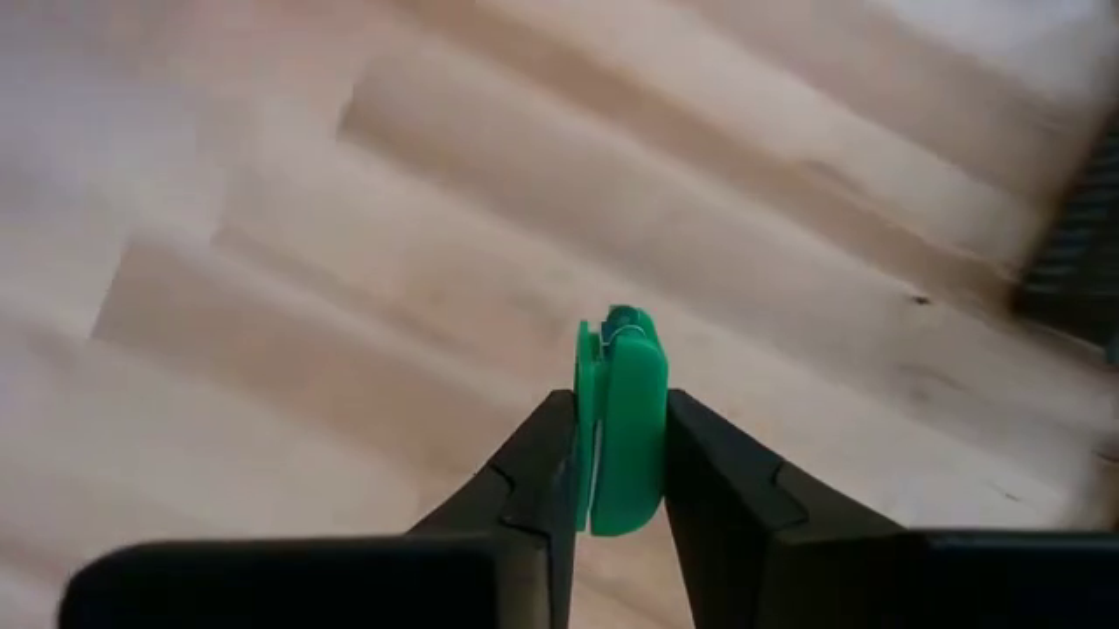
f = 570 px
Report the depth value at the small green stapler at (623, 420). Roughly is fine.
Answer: Approx. 4 in.
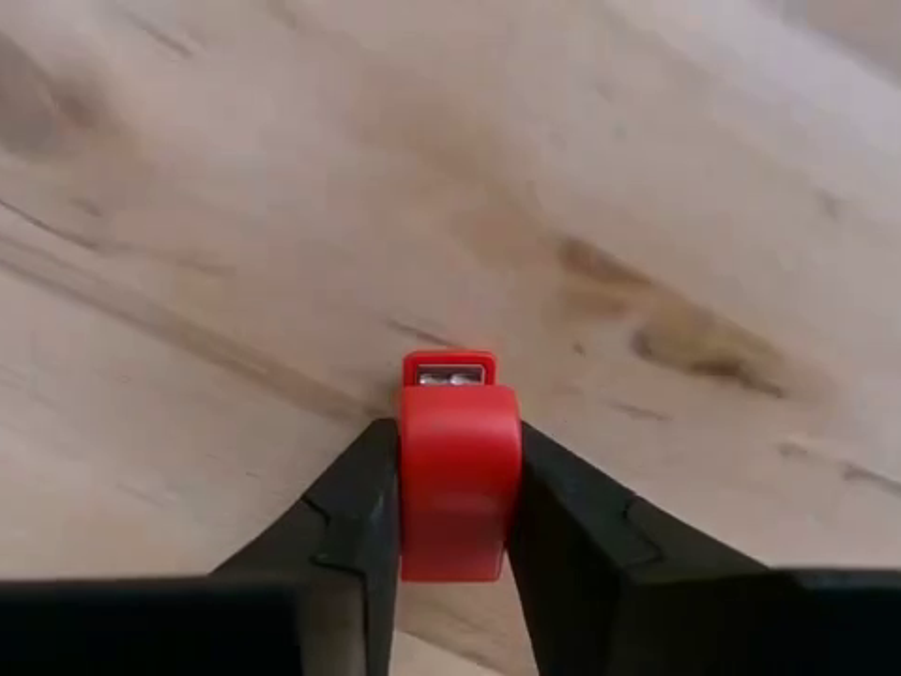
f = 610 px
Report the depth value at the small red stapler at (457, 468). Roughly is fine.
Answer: Approx. 3 in.
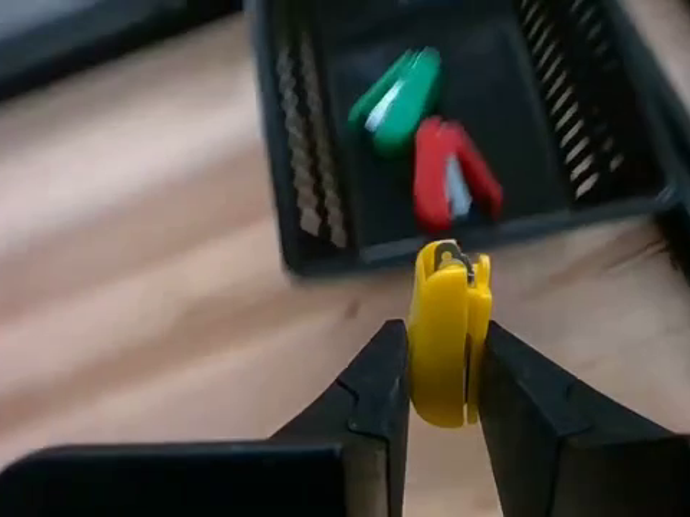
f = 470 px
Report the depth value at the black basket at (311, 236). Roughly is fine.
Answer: Approx. 6 in.
